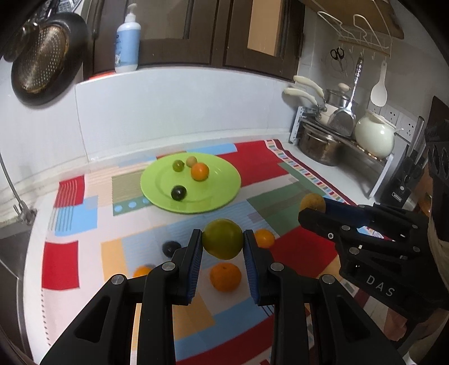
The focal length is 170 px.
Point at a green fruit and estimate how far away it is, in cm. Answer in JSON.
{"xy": [222, 240], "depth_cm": 10.3}
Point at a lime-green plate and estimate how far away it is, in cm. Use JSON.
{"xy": [206, 195], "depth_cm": 34.7}
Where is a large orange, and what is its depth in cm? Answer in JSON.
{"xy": [225, 275], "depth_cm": 19.2}
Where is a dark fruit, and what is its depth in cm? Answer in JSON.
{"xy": [170, 246], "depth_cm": 22.7}
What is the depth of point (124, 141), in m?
0.374
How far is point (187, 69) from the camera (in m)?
0.341
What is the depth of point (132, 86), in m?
0.303
